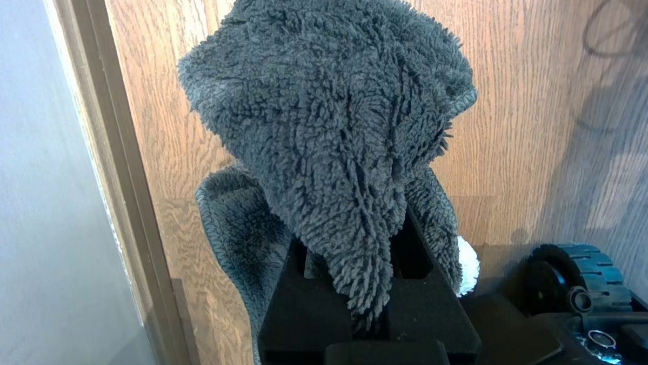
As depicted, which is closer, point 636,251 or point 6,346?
point 6,346

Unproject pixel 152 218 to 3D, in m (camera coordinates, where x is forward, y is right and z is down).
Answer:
(0.515, -0.252, 0.053)

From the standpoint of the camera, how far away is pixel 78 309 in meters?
0.395

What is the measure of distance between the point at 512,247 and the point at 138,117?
0.578 meters

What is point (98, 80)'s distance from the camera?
1.311ft

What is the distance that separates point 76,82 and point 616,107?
0.656 meters

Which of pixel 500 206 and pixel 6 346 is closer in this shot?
pixel 6 346

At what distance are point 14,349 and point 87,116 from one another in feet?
0.793

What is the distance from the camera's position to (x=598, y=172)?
0.502 m

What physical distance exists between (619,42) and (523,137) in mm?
148

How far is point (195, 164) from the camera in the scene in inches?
19.34

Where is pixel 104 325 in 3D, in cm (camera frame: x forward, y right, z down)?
(43.9, -27.9, 18.1)

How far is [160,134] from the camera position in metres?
0.475

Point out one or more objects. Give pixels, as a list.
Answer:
- dark fuzzy cloth (329, 125)

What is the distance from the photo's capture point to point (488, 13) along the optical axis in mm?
424

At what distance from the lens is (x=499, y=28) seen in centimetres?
43.0

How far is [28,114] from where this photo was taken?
0.330 meters
